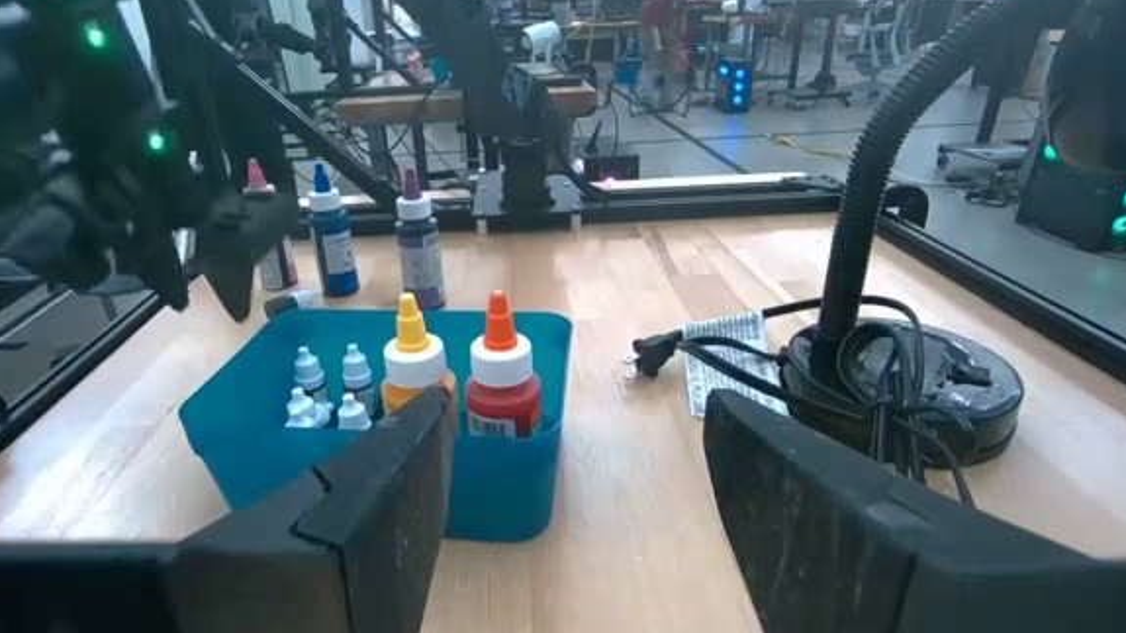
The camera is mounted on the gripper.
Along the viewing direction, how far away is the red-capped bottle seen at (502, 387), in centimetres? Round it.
27

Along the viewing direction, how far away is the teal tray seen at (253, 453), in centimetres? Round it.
28

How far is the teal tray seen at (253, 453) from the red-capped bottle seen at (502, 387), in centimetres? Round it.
12

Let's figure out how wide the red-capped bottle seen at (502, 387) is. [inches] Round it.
1

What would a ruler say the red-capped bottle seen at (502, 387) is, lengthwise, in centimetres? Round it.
6

